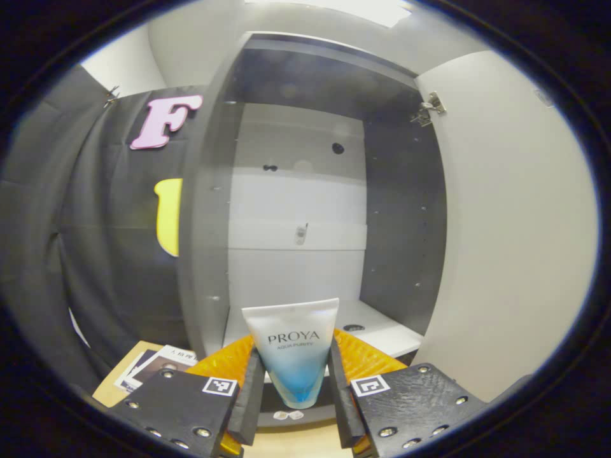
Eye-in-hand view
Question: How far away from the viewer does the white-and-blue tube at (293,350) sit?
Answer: Maybe 3.7 inches.

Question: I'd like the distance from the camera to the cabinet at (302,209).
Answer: Depth: 20.0 inches.

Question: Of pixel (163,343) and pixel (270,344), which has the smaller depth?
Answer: That's pixel (270,344).

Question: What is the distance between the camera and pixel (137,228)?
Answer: Depth: 21.0 inches.

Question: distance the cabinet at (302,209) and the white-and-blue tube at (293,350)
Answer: Just about 17.1 inches.

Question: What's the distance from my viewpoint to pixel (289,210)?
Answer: Roughly 19.6 inches.

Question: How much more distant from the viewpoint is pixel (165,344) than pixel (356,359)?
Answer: Roughly 16.8 inches.

